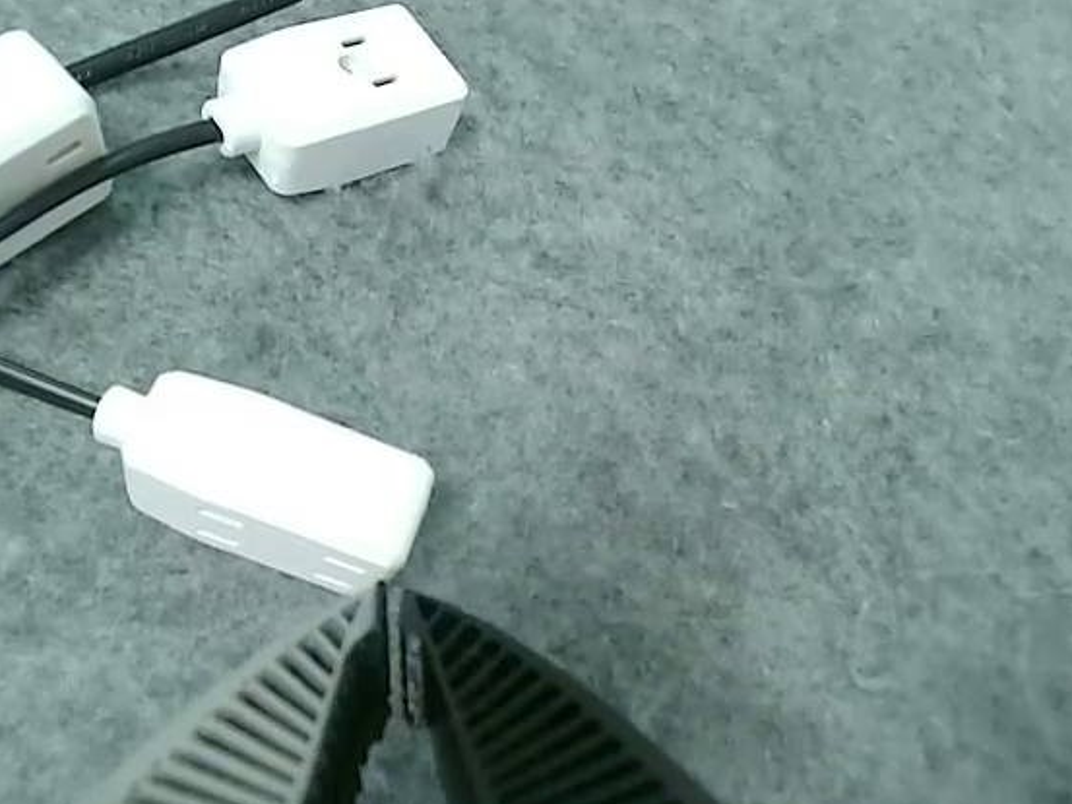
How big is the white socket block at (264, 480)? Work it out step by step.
True size: about 5.8 cm
Edges: (96, 417), (415, 537)
Size in pixels = sqrt((415 - 96)^2 + (537 - 417)^2) = 341 px
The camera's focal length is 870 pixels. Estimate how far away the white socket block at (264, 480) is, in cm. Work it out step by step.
Depth = focal length * true size / size in pixels = 870 * 5.8 / 341 = 14.8 cm
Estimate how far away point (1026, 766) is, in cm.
20.7
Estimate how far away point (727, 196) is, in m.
0.241
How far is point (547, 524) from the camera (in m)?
0.190
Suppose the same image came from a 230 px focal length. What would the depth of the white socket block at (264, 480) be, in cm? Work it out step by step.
Depth = focal length * true size / size in pixels = 230 * 5.8 / 341 = 3.9 cm
